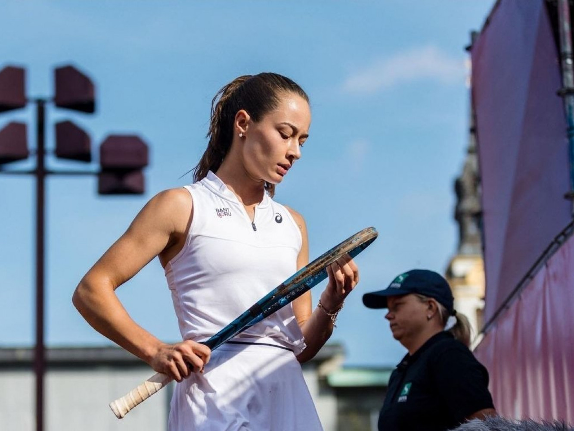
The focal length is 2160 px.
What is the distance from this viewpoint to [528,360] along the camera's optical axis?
10548mm

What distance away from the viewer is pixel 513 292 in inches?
470

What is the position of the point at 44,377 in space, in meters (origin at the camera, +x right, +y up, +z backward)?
(-1.90, -1.27, -16.84)

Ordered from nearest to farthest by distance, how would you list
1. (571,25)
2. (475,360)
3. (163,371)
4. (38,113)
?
(163,371), (475,360), (571,25), (38,113)

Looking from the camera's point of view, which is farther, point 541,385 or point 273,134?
point 541,385

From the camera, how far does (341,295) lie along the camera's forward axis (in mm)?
6031

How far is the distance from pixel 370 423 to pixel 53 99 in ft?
79.0

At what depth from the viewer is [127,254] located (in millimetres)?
5861

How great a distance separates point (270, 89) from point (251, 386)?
90cm

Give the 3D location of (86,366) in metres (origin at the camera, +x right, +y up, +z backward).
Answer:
(-3.81, -2.87, -40.98)

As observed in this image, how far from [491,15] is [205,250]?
24.1 feet

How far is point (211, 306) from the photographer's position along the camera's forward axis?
232 inches

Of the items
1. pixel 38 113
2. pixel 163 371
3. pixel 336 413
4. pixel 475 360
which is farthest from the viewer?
pixel 336 413

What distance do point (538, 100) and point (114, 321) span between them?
6.08 meters

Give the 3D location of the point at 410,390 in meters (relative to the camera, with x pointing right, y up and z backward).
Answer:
(0.49, -0.69, -8.56)

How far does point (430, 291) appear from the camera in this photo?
9.31 metres

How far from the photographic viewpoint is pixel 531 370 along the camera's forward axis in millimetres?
10327

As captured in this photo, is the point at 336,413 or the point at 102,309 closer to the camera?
the point at 102,309

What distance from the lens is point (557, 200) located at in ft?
36.3

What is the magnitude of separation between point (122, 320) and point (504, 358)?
6146mm

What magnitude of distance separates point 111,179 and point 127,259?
12.2 metres

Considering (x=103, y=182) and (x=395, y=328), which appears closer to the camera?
(x=395, y=328)

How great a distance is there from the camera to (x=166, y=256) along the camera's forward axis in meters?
6.05
